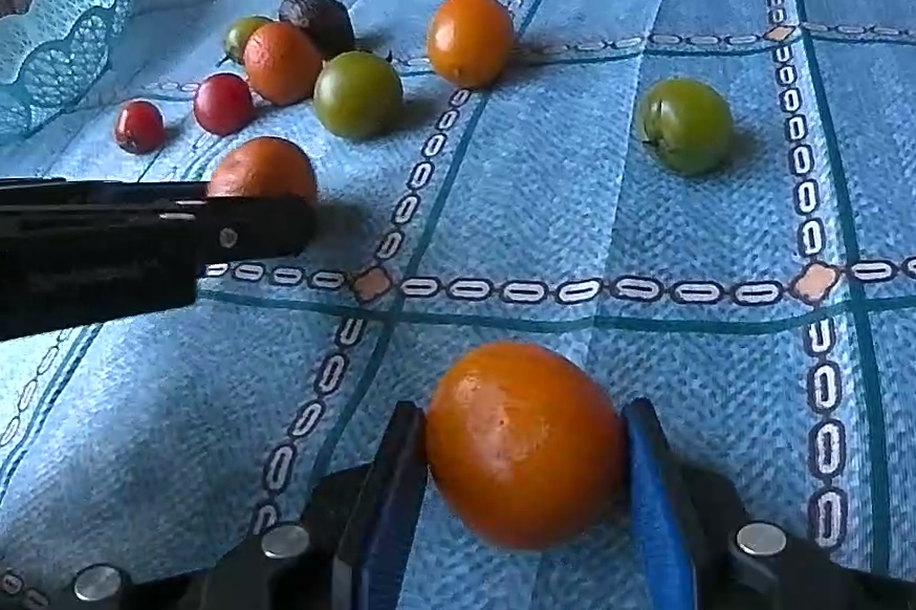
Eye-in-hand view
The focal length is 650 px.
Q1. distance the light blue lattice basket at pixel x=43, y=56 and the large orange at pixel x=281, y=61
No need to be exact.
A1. around 18 centimeters

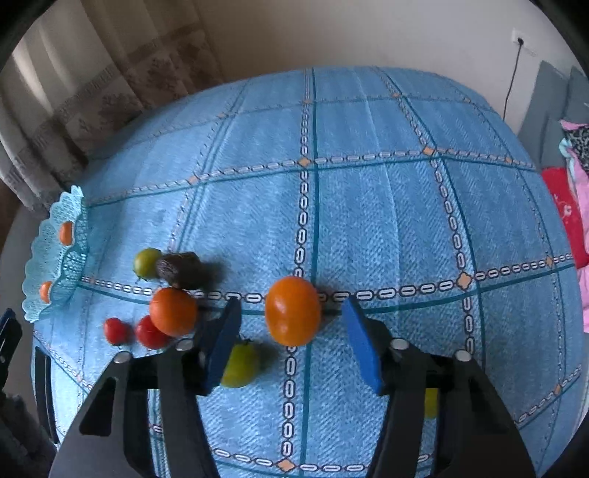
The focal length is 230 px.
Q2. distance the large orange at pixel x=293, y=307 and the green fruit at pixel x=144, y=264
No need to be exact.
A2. around 14 centimeters

